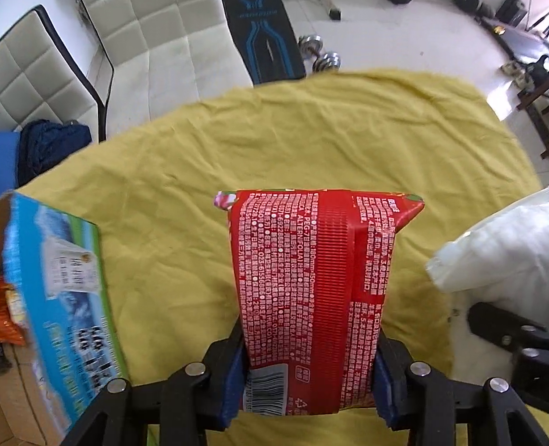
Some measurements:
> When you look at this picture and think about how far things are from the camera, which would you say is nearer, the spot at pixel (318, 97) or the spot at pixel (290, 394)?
spot at pixel (290, 394)
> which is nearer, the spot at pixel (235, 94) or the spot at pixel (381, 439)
spot at pixel (381, 439)
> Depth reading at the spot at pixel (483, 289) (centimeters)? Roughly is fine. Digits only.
10
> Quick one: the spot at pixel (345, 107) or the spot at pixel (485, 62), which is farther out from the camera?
spot at pixel (485, 62)
